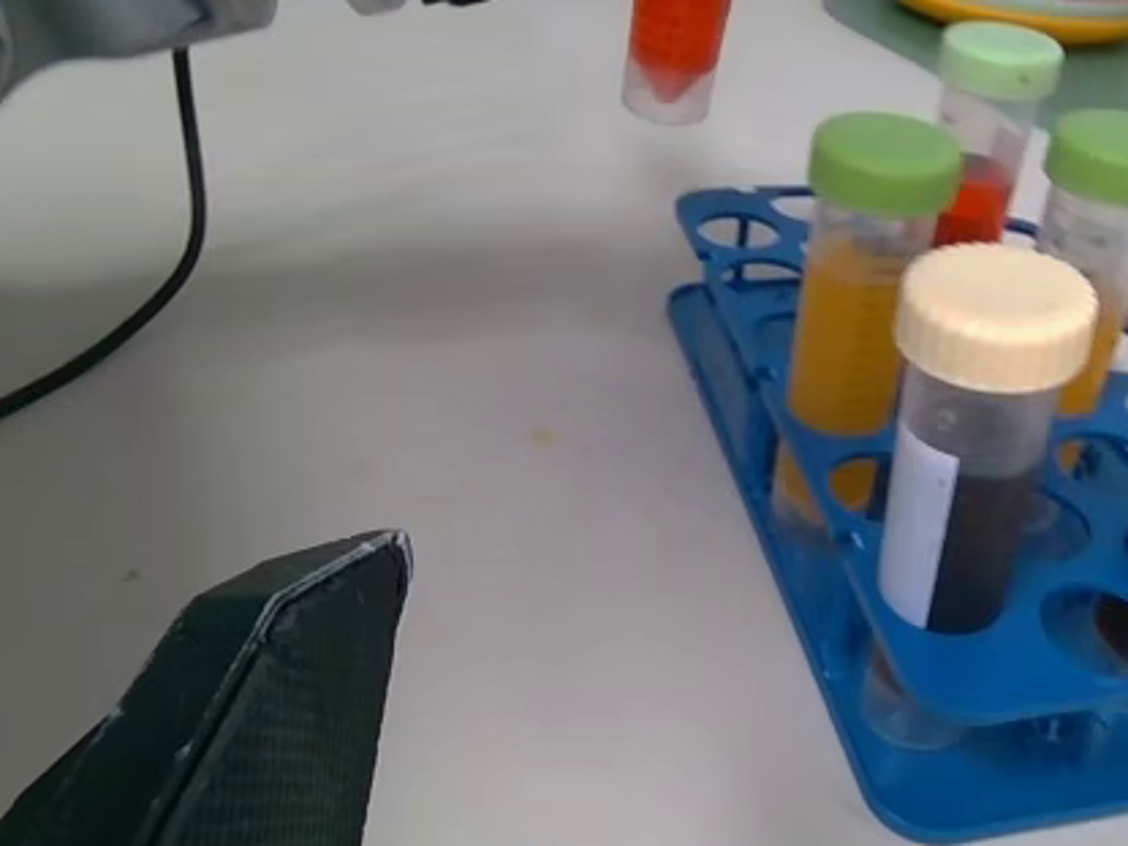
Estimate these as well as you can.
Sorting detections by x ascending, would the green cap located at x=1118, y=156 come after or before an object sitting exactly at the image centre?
after
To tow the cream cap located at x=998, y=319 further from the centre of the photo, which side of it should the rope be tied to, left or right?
right
